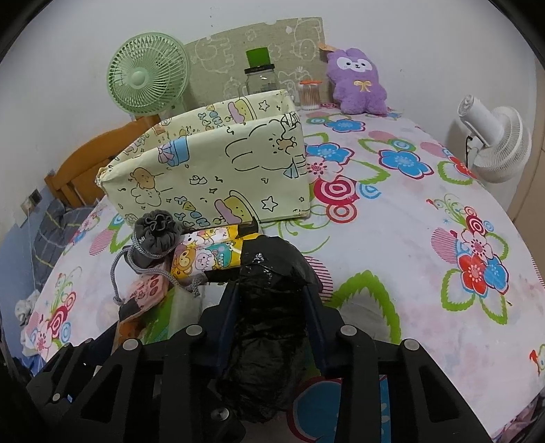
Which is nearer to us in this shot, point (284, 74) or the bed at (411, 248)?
The bed at (411, 248)

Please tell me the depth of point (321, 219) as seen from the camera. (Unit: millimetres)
~192 millimetres

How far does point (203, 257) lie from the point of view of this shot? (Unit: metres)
~0.147 metres

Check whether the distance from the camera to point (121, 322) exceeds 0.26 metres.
No

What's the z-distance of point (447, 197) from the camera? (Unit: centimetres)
~18.1 centimetres

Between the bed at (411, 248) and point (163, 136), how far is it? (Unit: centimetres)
~32.8 centimetres

